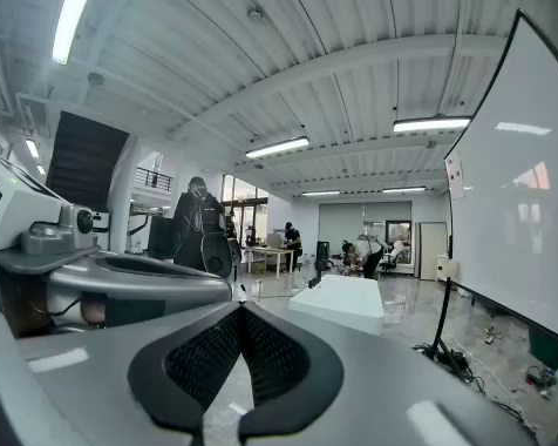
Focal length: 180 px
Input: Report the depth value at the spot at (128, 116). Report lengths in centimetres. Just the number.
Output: 185.8
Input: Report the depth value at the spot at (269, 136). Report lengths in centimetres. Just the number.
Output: 295.7
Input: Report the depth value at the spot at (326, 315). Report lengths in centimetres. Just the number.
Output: 123.0
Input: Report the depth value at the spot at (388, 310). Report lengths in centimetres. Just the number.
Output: 252.5
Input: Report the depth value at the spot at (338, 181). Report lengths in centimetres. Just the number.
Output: 492.6
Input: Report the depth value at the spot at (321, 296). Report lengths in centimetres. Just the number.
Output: 159.0
